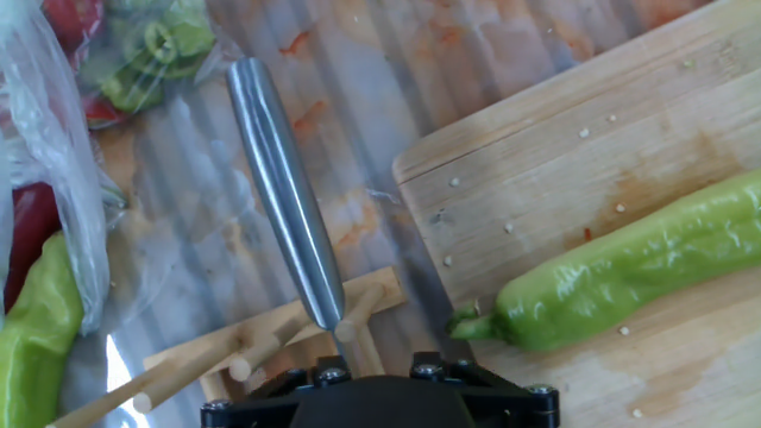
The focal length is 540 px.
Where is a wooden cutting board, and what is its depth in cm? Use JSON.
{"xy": [635, 130], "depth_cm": 27.2}
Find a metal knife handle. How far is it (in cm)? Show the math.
Pixel: (281, 180)
Endpoints: (240, 59), (332, 328)
Size in pixels = √((332 − 240)² + (328 − 59)²) = 284 px
True size ≈ 11.8 cm
Depth = focal length × true size / size in pixels = 540 × 11.8 / 284 = 22.4 cm
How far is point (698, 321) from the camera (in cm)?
26.8
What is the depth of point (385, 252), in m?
0.309
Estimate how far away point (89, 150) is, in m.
0.272
